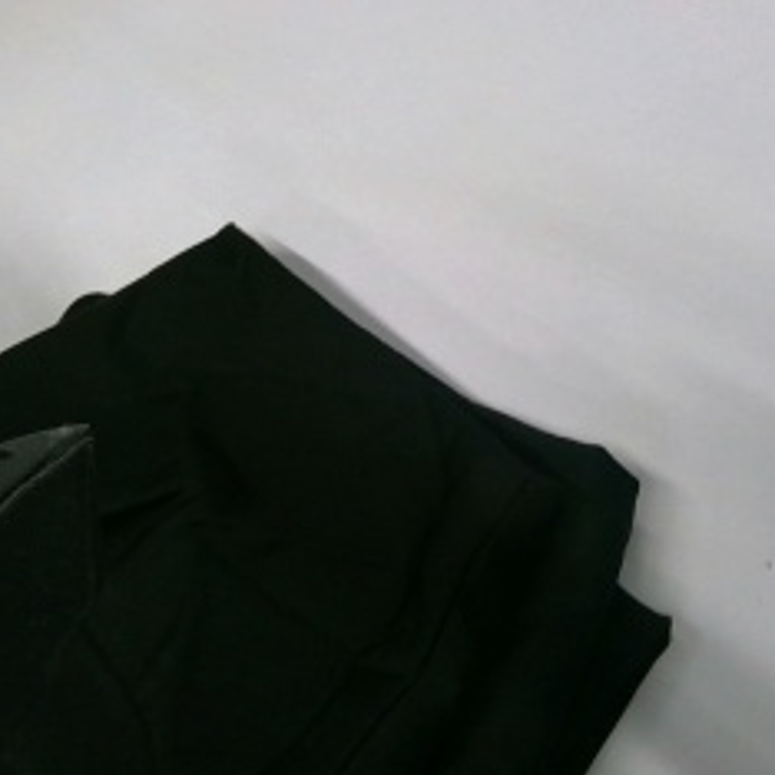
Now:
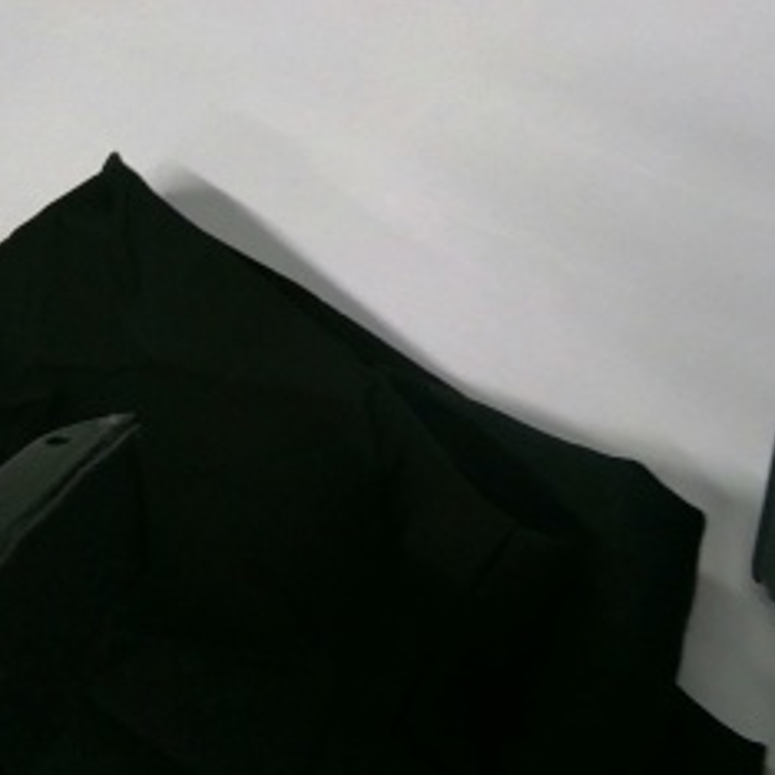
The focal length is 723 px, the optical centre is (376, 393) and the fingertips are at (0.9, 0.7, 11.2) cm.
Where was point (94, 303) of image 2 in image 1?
[217, 327]
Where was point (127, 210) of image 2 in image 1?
[246, 264]
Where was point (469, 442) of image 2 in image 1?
[497, 430]
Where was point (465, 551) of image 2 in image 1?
[491, 502]
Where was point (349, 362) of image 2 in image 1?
[409, 383]
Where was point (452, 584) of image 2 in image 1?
[481, 523]
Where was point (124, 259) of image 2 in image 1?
[242, 299]
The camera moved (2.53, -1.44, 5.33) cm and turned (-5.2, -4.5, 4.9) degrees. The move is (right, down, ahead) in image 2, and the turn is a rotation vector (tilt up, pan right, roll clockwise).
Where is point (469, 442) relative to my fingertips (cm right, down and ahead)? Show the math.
Same point in image 1: (497, 430)
Lens distortion: small
With the camera's turn undone = (497, 430) rotated by (5.2, 4.5, -4.9) degrees = (556, 351)
Shift in y = 351 − 442 = -91 px
Pixels from centre = 351 − 393 = -42 px
Depth = (focal length × move down − pixels from centre × move ahead) / shift = (723 × (-1.44) − (-42) × 5.33) / (-91) = (-1041.12 − (-223.86)) / (-91) = -817.26 / (-91) = 9.0 cm
Right of the camera = (x − centre x) × depth / focal length = (469 − 376) × 9.0 / 723 = 1.2 cm
Down from the camera = (y − centre y) × depth / focal length = (442 − 393) × 9.0 / 723 = 0.6 cm
From the fingertips = (right, down, depth) − fingertips = (1.2, 0.6, 9.0) − (0.9, 0.7, 11.2) = (0.3, -0.1, -2.2) cm
Between the fingers? yes
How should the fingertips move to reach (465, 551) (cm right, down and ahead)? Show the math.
Same point in image 1: (491, 502)
Lens distortion: small
With the camera's turn undone = (491, 502) rotated by (5.2, 4.5, -4.9) degrees = (555, 424)
Shift in y = 424 − 551 = -127 px
Pixels from centre = 424 − 393 = 31 px
Depth = (focal length × move down − pixels from centre × move ahead) / shift = (723 × (-1.44) − 31 × 5.33) / (-127) = (-1041.12 − 165.23) / (-127) = -1206.35 / (-127) = 9.5 cm
Right of the camera = (x − centre x) × depth / focal length = (465 − 376) × 9.5 / 723 = 1.2 cm
Down from the camera = (y − centre y) × depth / focal length = (551 − 393) × 9.5 / 723 = 2.1 cm
From the fingertips = (right, down, depth) − fingertips = (1.2, 2.1, 9.5) − (0.9, 0.7, 11.2) = (0.3, 1.4, -1.7) cm
Between the fingers? yes
